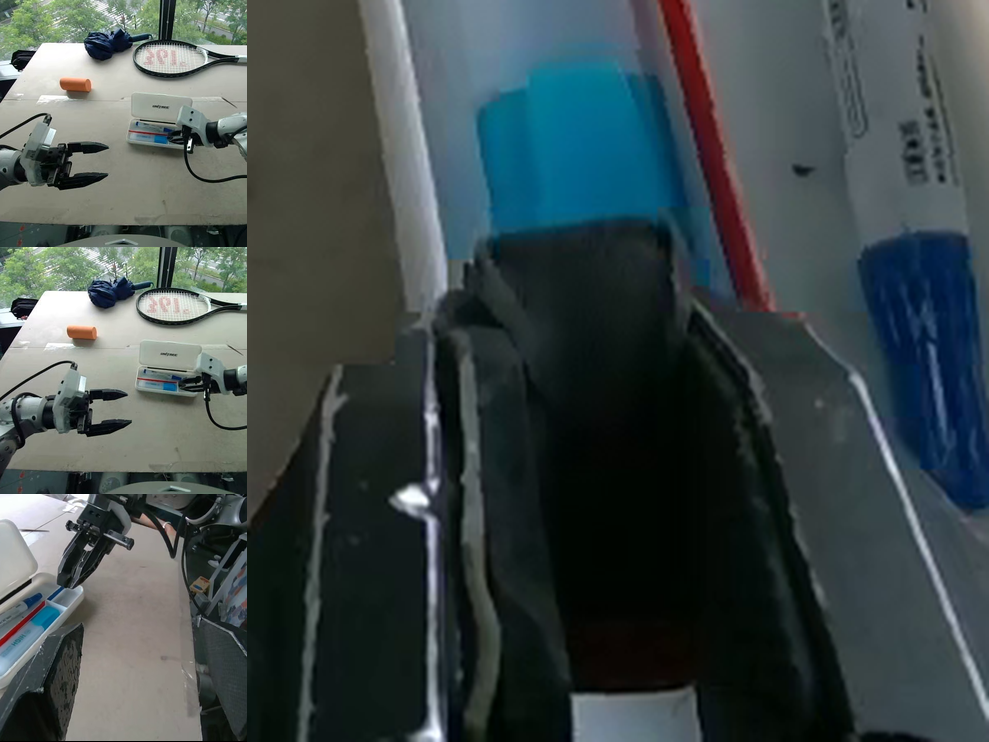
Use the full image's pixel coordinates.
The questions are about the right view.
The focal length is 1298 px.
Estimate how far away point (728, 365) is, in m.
0.079
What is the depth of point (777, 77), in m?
0.168
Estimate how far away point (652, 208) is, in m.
0.153
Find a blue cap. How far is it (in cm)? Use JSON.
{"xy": [931, 355], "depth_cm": 15.2}
